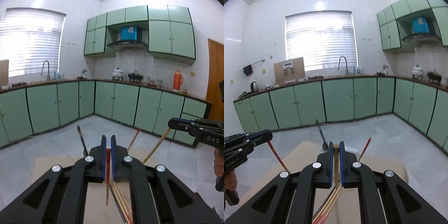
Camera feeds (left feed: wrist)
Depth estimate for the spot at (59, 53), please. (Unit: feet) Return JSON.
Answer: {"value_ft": 5.7}
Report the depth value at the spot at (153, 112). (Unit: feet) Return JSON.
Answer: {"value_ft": 5.2}
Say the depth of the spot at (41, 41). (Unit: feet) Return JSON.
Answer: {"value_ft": 4.3}
